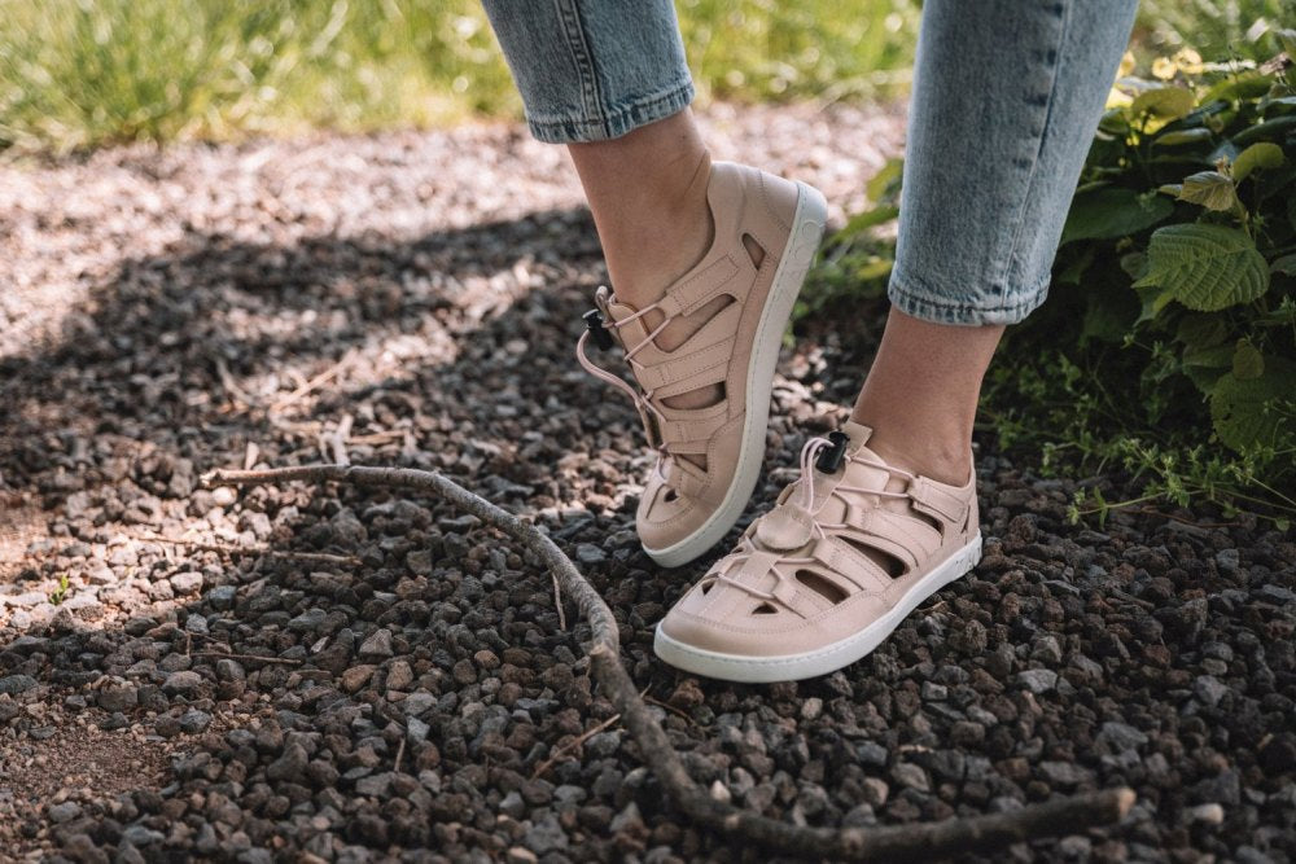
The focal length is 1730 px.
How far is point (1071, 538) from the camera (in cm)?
112.0
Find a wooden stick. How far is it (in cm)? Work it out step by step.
Position in the image: (254, 551)
Edges: (132, 538), (360, 561)
Apparent size = √((360 − 132)² + (561 − 538)²) = 229 px
Real size ≈ 15.8 cm
Depth = focal length × real size / apparent size = 1730 × 15.8 / 229 = 119.4 cm
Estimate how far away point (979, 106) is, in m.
0.902
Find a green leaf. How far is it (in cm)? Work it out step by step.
Position in the image: (1205, 266)
Edges: (1147, 254), (1268, 277)
Apparent size = √((1268 − 1147)² + (277 − 254)²) = 123 px
Real size ≈ 7.8 cm
Depth = focal length × real size / apparent size = 1730 × 7.8 / 123 = 109.7 cm
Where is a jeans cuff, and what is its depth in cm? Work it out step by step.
Position in the image: (613, 117)
Edges: (535, 137), (692, 97)
Apparent size = √((692 − 535)² + (137 − 97)²) = 162 px
Real size ≈ 9.5 cm
Depth = focal length × real size / apparent size = 1730 × 9.5 / 162 = 101.5 cm
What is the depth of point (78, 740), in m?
1.011
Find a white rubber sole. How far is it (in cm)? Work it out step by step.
Position in the image: (758, 378)
Edges: (691, 560), (818, 192)
Apparent size = √((818 − 691)² + (560 − 192)²) = 389 px
Real size ≈ 24.8 cm
Depth = focal length × real size / apparent size = 1730 × 24.8 / 389 = 110.3 cm
